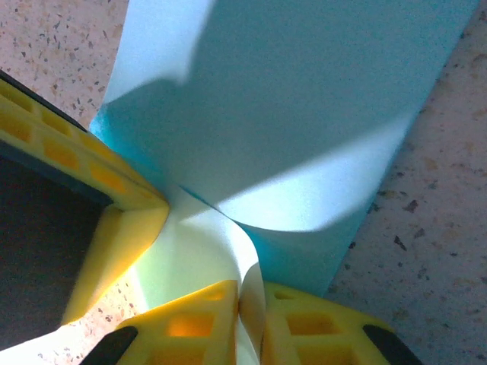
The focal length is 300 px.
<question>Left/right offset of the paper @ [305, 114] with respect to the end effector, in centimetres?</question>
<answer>Right by 1.6 centimetres</answer>
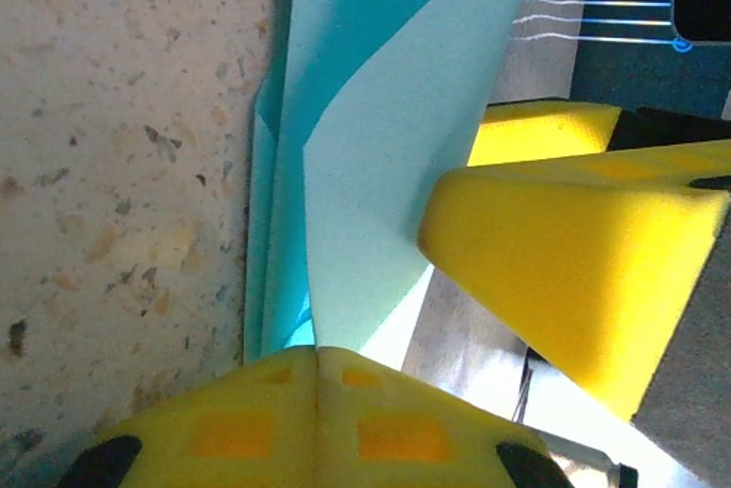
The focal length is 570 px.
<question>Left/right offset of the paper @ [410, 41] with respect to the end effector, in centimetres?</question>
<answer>Right by 1.6 centimetres</answer>
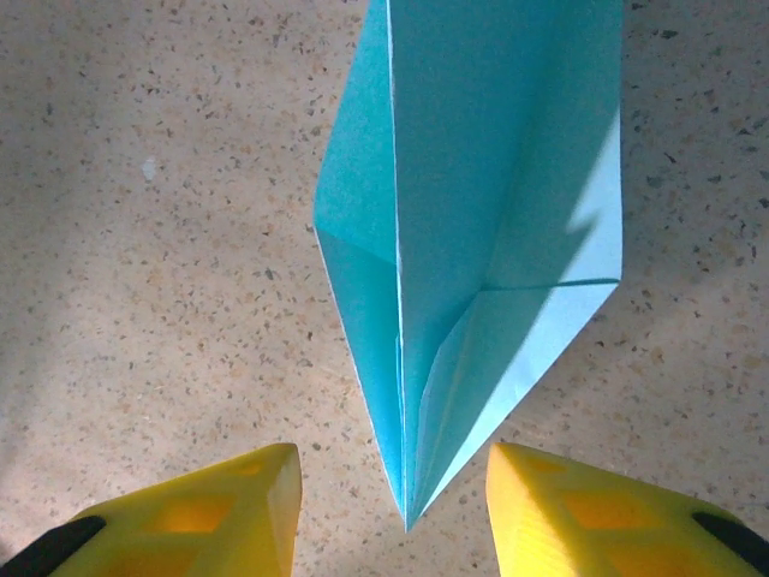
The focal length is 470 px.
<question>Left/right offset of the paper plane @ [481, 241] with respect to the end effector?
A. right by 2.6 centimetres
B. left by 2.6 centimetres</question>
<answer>A. right by 2.6 centimetres</answer>
